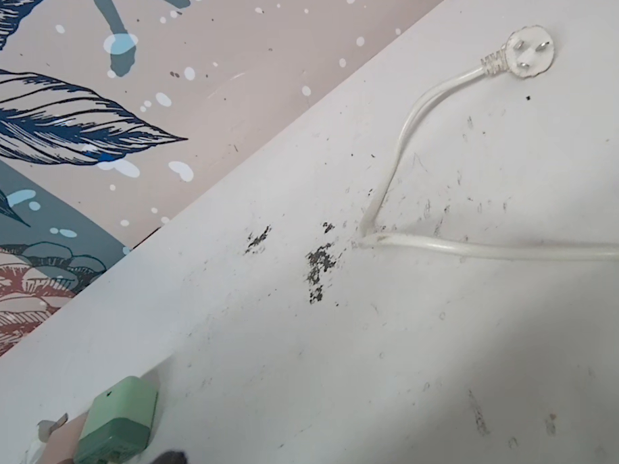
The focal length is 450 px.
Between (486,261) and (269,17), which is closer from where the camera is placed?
(486,261)

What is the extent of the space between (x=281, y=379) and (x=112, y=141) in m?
0.35

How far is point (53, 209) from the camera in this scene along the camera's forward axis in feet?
1.89

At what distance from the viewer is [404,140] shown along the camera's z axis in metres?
0.34

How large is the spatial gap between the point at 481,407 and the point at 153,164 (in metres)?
0.46

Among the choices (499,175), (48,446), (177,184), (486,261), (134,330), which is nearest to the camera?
(486,261)

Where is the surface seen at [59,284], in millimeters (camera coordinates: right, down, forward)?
(-282, 56, 627)

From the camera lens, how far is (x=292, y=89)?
0.52 m

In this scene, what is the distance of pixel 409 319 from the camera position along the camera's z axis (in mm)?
253

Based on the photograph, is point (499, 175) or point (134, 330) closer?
point (499, 175)

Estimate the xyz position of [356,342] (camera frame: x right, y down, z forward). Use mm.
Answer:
(30, 61, 271)

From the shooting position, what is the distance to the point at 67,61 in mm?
494

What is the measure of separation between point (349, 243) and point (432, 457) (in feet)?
0.50

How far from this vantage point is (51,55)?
1.608 feet

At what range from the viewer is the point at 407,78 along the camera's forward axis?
401mm

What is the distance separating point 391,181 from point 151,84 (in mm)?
299

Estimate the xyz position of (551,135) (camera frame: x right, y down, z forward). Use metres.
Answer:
(0.148, -0.056, 0.252)

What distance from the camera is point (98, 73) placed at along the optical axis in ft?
1.65

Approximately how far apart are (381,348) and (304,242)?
12.7 centimetres

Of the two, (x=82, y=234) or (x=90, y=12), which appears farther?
(x=82, y=234)

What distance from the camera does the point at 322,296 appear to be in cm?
31.4

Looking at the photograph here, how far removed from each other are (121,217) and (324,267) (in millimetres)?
340

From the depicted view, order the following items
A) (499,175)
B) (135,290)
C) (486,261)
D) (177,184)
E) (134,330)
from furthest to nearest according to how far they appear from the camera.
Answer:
(177,184) → (135,290) → (134,330) → (499,175) → (486,261)
